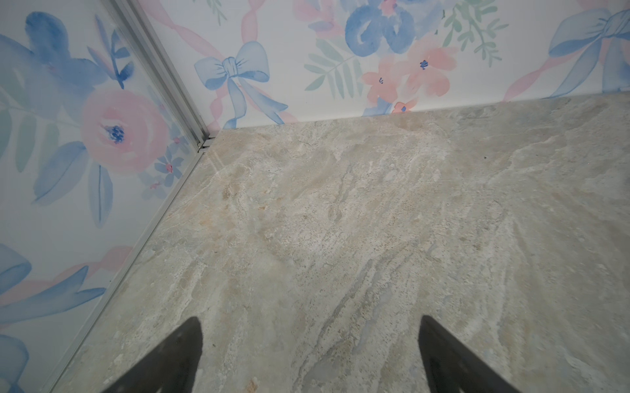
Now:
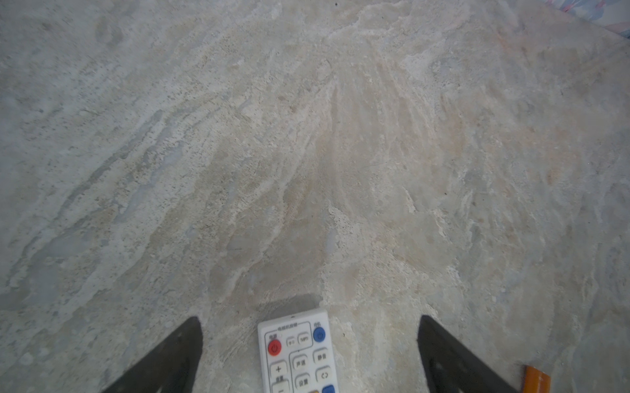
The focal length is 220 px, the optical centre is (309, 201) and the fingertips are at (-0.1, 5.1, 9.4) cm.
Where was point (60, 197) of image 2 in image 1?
[317, 328]
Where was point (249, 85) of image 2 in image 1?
[431, 232]
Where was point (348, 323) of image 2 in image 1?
out of view
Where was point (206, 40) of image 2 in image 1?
[391, 205]
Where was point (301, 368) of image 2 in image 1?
out of view
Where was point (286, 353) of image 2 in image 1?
out of view
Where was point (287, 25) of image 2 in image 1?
[448, 182]
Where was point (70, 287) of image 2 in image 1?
out of view
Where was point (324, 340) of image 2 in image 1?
out of view
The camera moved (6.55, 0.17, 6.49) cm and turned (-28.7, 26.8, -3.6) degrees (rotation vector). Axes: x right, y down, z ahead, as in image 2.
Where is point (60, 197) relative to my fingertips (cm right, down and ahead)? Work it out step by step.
Same point in image 1: (317, 328)
Lens distortion: small
Corrected for the turn = (317, 328) rotated by (28.7, -26.8, 3.6) degrees = (208, 207)
Parallax in x = 208 - 60 = 148 px
Pixels from centre = 208 - 309 = -101 px
Depth = (focal length × move right - pixels from centre × move ahead) / parallax = (220 × 6.55 - (-101) × 6.49) / 148 = (1441 - (-655.49)) / 148 = 2096.49 / 148 = 14.2 cm
Right of the camera = (x - centre x) × depth / focal length = (60 - 309) × 14.2 / 220 = -16.1 cm
Down from the camera = (y - centre y) × depth / focal length = (197 - 201) × 14.2 / 220 = -0.3 cm
Offset = (right, down, depth) - fingertips = (-16.1, -0.3, 14.2) - (-0.1, 5.1, 9.4) = (-16.0, -5.4, 4.8) cm
Would closing now pinch that exact spot? no
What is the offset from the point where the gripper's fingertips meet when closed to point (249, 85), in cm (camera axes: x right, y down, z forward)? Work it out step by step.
Same point in image 1: (431, 232)
Lens distortion: small
Corrected for the turn = (431, 232) rotated by (28.7, -26.8, 3.6) degrees = (320, 123)
Parallax in x = 320 - 249 = 71 px
Pixels from centre = 320 - 309 = 11 px
Depth = (focal length × move right - pixels from centre × move ahead) / parallax = (220 × 6.55 - 11 × 6.49) / 71 = (1441 - 71.39) / 71 = 1369.61 / 71 = 19.3 cm
Right of the camera ≈ -5.3 cm
Down from the camera ≈ -9.5 cm
Offset = (right, down, depth) - fingertips = (-5.3, -9.5, 19.3) - (-0.1, 5.1, 9.4) = (-5.2, -14.6, 9.9) cm
Would closing now pinch that exact spot? no
